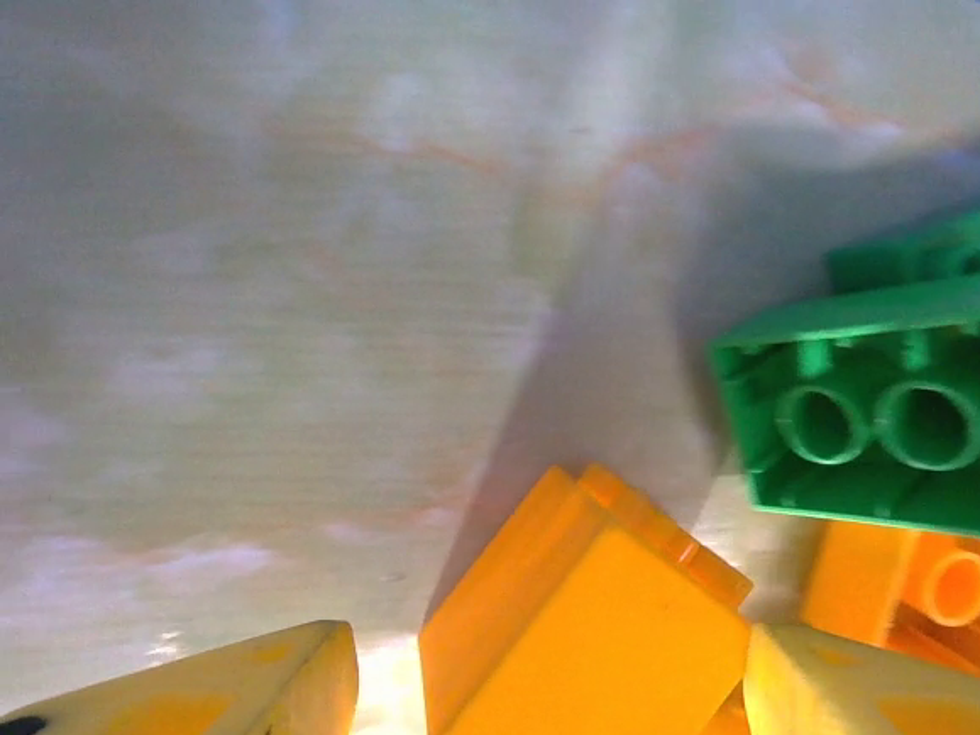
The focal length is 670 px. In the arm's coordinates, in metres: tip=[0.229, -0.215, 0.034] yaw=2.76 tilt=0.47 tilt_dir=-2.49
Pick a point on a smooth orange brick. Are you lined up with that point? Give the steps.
Smooth orange brick: at (584, 678)
Spot straight below the gripper: (549, 614)
Gap right in the image ≈ 0.003 m
Gap up in the image ≈ -0.006 m
Image right, in the arm's axes = (cos(yaw), sin(yaw)) = (cos(2.76), sin(2.76)) = (-0.928, 0.372)
Image up, in the arm's axes = (-sin(yaw), cos(yaw)) = (-0.372, -0.928)
Move = gap right · image right + gap up · image up = 0.003 · (-0.928, 0.372) + (-0.006) · (-0.372, -0.928) = (-0.001, 0.007) m
Target = tip + move = (0.229, -0.215) + (-0.001, 0.007) = (0.228, -0.208) m
Length of the move = √((-0.001)² + 0.007²) = 0.007 m
Lined up (within 0.02 m)? 0.007 < 0.02, so yes
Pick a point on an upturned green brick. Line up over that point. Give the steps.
Upturned green brick: at (889, 407)
Spot straight below the gripper: (549, 614)
Gap right in the image ≈ 0.045 m
Gap up in the image ≈ 0.030 m
Image right, in the arm's axes = (cos(yaw), sin(yaw)) = (cos(2.76), sin(2.76)) = (-0.928, 0.372)
Image up, in the arm's axes = (-sin(yaw), cos(yaw)) = (-0.372, -0.928)
Move = gap right · image right + gap up · image up = 0.045 · (-0.928, 0.372) + 0.030 · (-0.372, -0.928) = (-0.053, -0.011) m
Target = tip + move = (0.229, -0.215) + (-0.053, -0.011) = (0.176, -0.226) m
Length of the move = √((-0.053)² + (-0.011)²) = 0.054 m
Lined up before the move (within 0.02 m)? 0.054 ≥ 0.02, so no
